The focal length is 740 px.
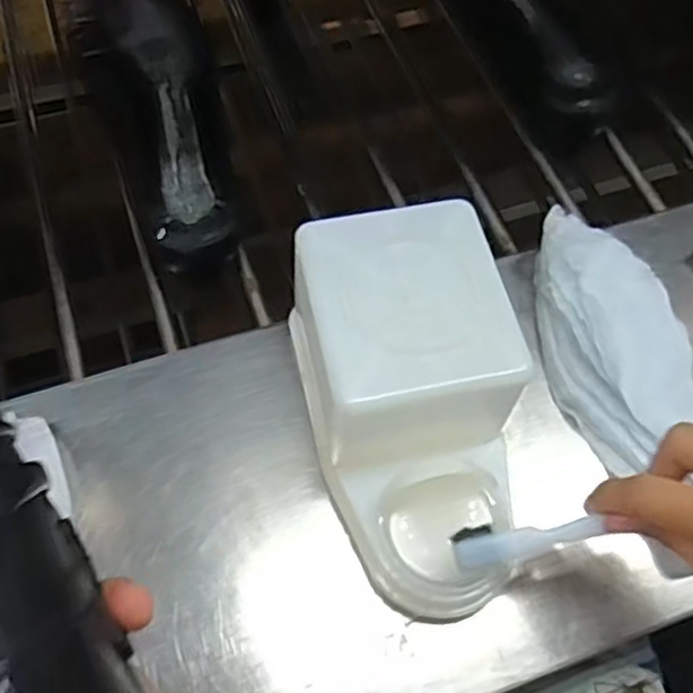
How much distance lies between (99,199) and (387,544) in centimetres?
58.7

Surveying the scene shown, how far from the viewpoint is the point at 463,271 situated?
36.4cm

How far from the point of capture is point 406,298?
0.36 m

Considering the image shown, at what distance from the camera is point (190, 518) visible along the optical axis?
407 mm

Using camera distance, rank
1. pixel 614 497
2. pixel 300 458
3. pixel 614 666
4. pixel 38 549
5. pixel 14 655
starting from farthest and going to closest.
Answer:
pixel 614 666, pixel 300 458, pixel 614 497, pixel 38 549, pixel 14 655

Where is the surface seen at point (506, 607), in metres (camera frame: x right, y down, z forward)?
(0.084, 0.138, 0.395)

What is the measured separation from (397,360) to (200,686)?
0.626 feet

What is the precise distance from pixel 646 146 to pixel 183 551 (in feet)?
1.73

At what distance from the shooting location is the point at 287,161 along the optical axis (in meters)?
0.58

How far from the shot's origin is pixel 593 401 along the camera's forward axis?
43.6cm

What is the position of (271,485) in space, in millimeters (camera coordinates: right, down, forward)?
(-43, 79, 421)

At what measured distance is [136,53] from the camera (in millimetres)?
536

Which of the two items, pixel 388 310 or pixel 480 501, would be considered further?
pixel 480 501

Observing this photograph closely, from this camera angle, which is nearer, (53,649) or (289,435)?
(53,649)

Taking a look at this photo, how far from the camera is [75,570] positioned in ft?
0.67

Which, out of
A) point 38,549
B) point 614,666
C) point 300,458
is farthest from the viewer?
point 614,666

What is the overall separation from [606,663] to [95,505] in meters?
0.34

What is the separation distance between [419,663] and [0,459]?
0.26 m

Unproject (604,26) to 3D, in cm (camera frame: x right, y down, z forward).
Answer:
(24.4, -30.3, 69.3)

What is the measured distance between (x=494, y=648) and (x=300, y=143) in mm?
395

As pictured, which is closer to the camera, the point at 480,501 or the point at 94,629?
the point at 94,629

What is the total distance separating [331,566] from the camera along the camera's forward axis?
0.40 metres

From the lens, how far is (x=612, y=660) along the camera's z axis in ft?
1.60
